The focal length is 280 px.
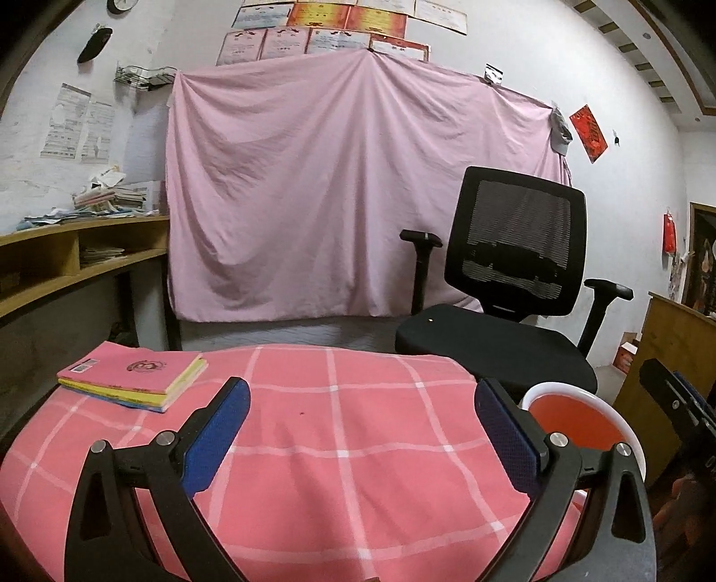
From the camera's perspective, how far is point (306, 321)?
3.694ft

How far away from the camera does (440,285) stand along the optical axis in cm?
110.0

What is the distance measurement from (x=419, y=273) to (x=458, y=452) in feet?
1.89

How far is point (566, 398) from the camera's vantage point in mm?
376

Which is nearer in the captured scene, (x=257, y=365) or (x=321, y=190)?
(x=257, y=365)

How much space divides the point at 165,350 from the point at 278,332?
594 mm

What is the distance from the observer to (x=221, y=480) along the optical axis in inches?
6.56

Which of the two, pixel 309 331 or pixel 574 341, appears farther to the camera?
pixel 574 341

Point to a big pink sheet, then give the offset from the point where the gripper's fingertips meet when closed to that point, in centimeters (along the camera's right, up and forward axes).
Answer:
(335, 188), offset (-8.8, 46.3, 84.0)

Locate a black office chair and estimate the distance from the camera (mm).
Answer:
(515, 268), 780 mm

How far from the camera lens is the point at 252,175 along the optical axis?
91.2 centimetres

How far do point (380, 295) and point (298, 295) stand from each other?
0.32 metres

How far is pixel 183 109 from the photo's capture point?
2.436 feet

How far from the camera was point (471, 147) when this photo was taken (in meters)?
0.99

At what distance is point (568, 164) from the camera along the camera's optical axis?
1045 mm

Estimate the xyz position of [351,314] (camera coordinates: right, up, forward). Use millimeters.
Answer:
(-31, -46, 1091)

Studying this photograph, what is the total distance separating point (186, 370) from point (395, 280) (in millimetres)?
873

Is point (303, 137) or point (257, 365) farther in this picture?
point (303, 137)

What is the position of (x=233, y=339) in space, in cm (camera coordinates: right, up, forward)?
(-55.0, -16.0, 110.9)
